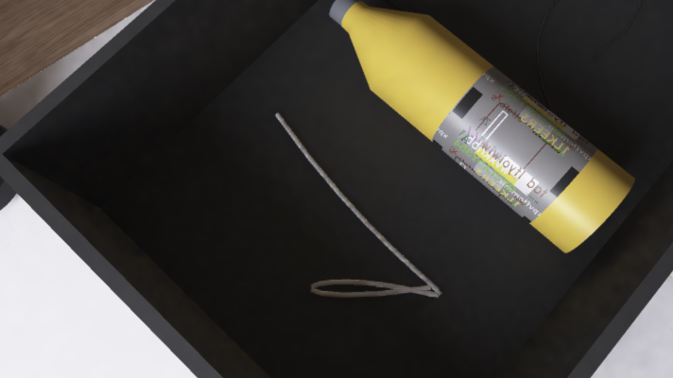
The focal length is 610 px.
the bottle seen at 485,122 depth (from camera): 20.1 inches
point 409,126 z-depth: 23.7 inches
point 2,82 vs point 385,289 closest: point 385,289
measured depth of point 274,10: 22.9 inches
point 371,35 distance from lens: 21.6 inches
